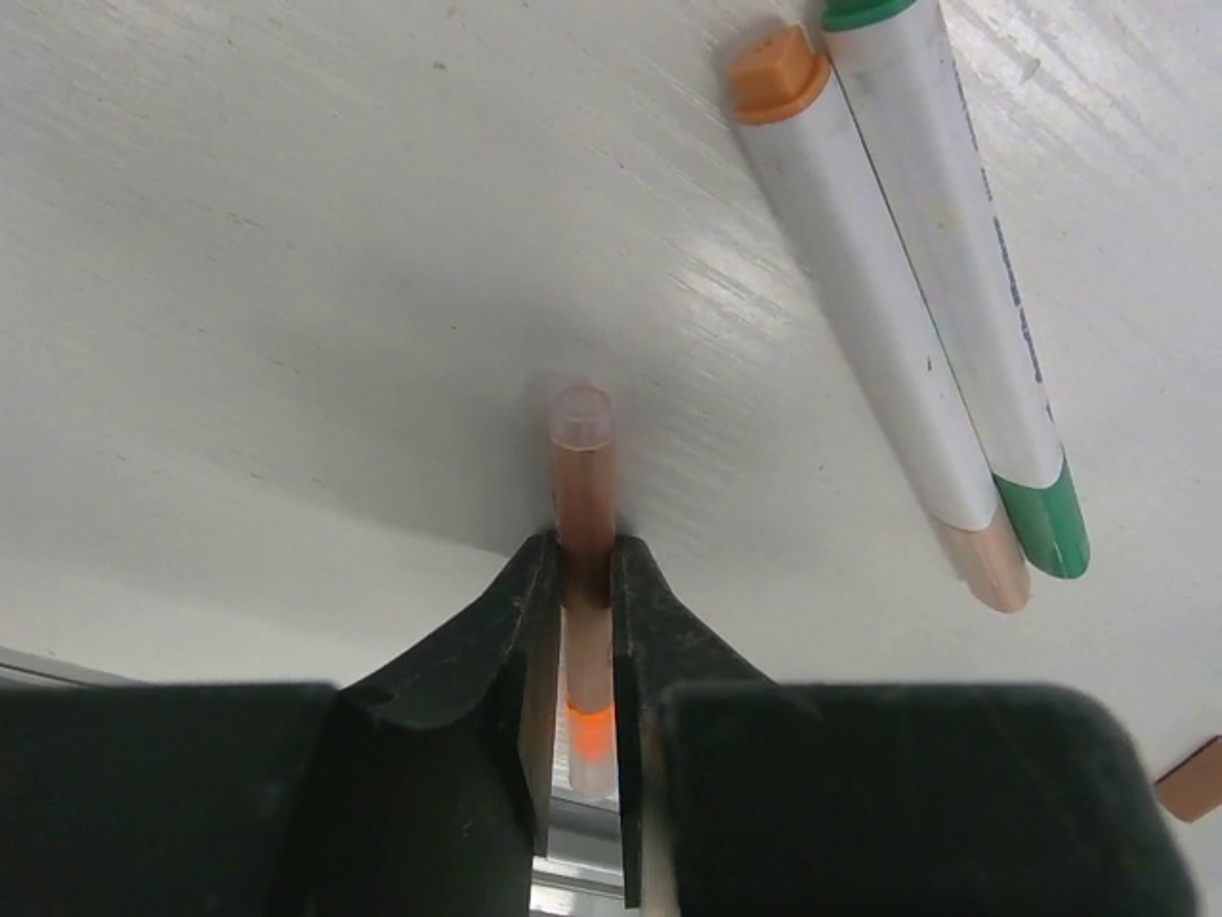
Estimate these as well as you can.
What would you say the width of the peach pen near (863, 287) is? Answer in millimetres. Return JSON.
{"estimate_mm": 14}

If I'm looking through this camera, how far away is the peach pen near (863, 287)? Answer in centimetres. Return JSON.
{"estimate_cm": 11.3}

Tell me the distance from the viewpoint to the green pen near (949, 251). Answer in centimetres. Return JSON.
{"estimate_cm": 10.6}

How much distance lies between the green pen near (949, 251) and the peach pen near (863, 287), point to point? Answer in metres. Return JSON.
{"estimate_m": 0.013}

